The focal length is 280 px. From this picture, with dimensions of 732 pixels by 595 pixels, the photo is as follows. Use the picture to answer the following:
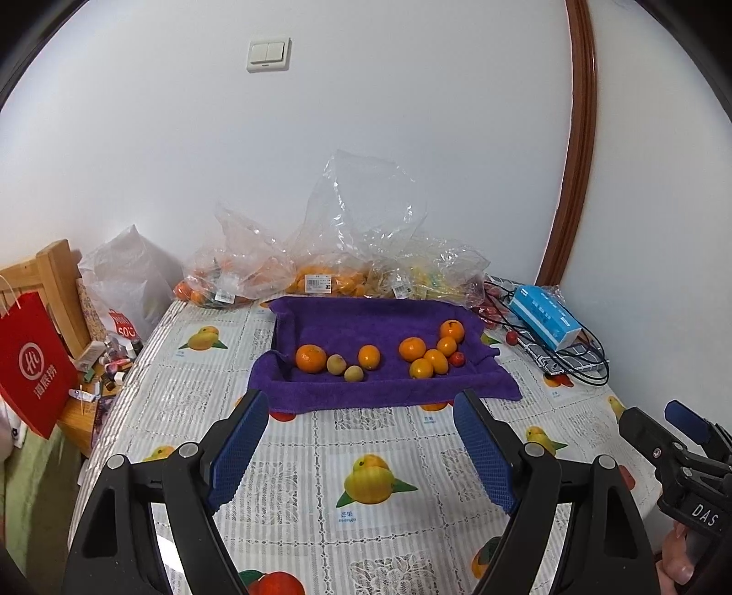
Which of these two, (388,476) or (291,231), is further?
(291,231)

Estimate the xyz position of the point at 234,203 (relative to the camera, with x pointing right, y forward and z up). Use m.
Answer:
(-0.285, 0.549, 0.258)

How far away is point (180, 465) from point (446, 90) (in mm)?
712

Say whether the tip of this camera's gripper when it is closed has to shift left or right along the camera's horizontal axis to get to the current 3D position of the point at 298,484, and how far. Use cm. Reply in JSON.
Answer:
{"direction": "left", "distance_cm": 6.5}

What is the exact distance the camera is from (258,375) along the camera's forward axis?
1.088ft

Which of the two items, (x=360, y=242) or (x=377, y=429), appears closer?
(x=377, y=429)

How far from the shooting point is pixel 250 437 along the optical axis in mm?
89

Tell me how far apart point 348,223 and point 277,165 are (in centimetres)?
28.1

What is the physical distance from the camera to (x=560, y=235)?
2.059ft

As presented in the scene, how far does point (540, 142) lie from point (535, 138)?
18mm

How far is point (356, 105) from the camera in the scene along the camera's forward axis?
0.462 m

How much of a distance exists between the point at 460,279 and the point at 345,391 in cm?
25.4

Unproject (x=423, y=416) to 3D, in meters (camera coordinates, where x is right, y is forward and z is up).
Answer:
(0.083, 0.351, -0.130)

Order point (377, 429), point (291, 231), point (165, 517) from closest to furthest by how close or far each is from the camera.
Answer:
point (165, 517)
point (377, 429)
point (291, 231)

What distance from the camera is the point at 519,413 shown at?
0.357m

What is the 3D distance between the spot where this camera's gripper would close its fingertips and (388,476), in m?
0.202

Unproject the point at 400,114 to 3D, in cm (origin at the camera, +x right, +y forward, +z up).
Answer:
(8.5, 48.1, 43.4)

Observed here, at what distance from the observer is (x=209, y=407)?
0.316 m

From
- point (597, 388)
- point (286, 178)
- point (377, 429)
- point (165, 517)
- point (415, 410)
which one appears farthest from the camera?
point (286, 178)

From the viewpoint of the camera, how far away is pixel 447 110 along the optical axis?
1.565 feet

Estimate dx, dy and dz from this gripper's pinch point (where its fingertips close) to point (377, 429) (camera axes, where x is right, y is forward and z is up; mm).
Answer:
(21, 197, -102)

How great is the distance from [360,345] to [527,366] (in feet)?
1.009

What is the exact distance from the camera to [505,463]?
0.066 meters

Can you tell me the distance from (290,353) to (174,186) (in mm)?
493

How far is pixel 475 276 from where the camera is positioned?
1.537 feet

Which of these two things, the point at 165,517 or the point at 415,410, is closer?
the point at 165,517

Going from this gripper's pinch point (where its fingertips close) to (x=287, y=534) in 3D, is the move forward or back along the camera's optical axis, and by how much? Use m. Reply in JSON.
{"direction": "forward", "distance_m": 0.074}
